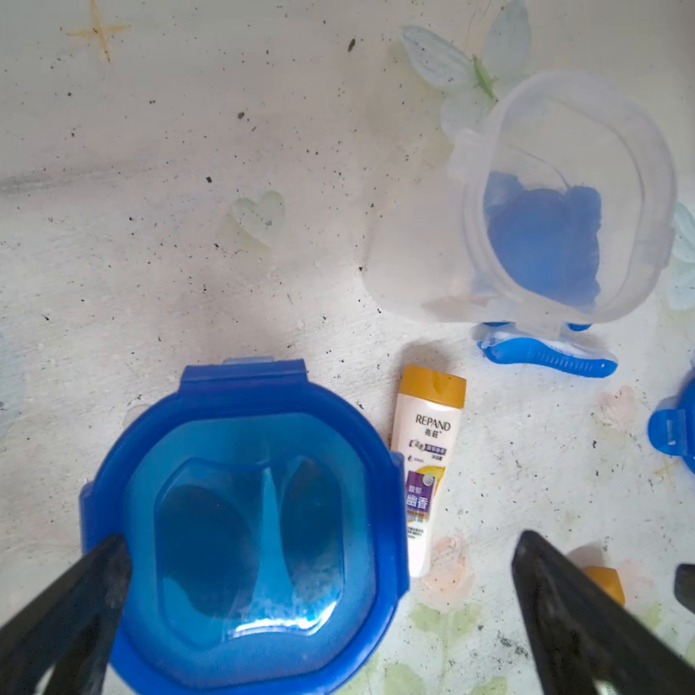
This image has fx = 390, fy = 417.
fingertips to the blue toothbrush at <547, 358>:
24.6 centimetres.
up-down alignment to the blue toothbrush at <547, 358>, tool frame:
5.1 centimetres down.
